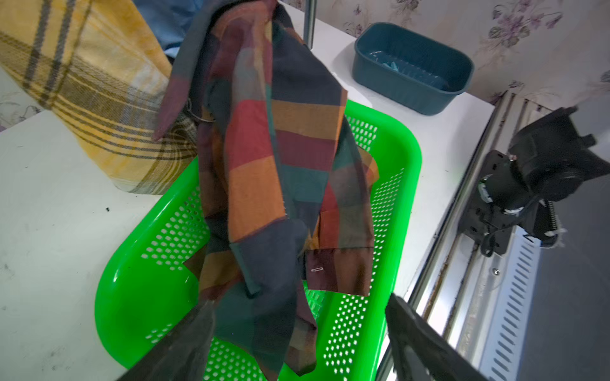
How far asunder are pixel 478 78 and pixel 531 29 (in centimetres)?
11.7

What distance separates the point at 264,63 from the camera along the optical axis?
0.155m

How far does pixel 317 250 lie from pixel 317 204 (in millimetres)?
65

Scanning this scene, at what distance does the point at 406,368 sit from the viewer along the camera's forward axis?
81 mm

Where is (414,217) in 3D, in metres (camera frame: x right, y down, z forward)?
(0.191, 0.046, 0.361)

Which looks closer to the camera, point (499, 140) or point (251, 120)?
point (251, 120)

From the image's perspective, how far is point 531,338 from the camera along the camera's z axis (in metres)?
0.288

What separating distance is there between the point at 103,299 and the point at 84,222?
203 millimetres

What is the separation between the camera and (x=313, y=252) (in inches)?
9.41

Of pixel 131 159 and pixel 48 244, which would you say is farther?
pixel 48 244

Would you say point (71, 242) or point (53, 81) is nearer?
point (53, 81)

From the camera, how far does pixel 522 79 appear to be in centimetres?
50.3

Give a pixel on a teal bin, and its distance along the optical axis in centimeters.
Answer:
(412, 69), 54.1 centimeters

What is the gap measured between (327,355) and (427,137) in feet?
1.358

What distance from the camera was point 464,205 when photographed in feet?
1.233

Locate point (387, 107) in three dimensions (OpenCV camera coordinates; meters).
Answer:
(0.191, -0.168, 0.476)

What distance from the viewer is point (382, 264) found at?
0.220 m

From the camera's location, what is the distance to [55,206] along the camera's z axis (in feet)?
1.077
